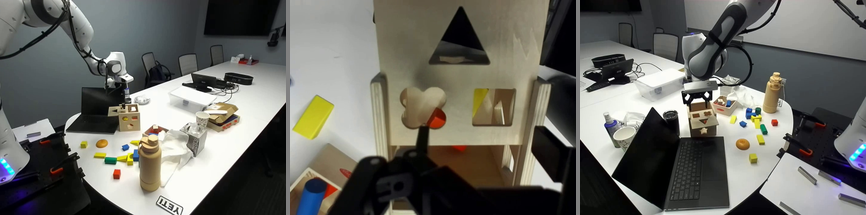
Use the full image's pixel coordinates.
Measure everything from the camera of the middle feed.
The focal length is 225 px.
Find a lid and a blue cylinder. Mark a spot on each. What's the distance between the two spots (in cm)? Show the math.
Lid: at (455, 76), depth ≈ 18.3 cm
Blue cylinder: at (311, 198), depth ≈ 32.4 cm
Difference across the image ≈ 25.0 cm
Depth difference = 32.4 − 18.3 = 14.1 cm
Straight-line distance = √(difference across the image² + depth difference²) = √(25.0² + 14.1²) = 28.7 cm
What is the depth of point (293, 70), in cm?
31.0
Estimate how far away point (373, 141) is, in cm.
35.7
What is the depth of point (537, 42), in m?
0.173
